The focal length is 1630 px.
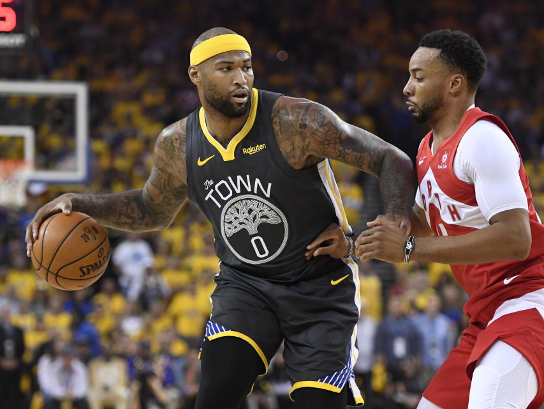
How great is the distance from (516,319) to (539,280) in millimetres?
280

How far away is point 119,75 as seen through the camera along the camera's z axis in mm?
31897

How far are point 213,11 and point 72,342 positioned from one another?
56.4 ft

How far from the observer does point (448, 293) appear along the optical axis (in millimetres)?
22061

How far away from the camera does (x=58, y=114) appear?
21.3 metres

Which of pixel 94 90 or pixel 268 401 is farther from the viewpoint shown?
pixel 94 90

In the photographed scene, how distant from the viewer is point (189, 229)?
25.2 m

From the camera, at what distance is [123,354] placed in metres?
20.0

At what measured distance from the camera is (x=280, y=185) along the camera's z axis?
8.34 meters

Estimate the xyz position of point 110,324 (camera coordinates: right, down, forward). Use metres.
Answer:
(-2.15, 1.60, 21.72)

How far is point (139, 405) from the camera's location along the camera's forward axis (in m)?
19.3

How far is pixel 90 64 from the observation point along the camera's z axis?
32.0 meters

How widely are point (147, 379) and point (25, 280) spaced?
3.79 m

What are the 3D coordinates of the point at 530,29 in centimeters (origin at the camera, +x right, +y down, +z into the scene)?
(585, -394, 3674)

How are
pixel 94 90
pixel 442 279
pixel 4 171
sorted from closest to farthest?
pixel 4 171 < pixel 442 279 < pixel 94 90

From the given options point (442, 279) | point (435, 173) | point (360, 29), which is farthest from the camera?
point (360, 29)

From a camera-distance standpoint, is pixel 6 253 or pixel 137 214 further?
pixel 6 253

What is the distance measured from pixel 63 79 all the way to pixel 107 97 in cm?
89

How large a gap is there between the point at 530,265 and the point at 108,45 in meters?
26.4

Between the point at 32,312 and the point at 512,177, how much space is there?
15022mm

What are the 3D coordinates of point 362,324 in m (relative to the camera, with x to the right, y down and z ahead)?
(1.17, 1.54, 20.95)

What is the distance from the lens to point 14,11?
15.9 metres
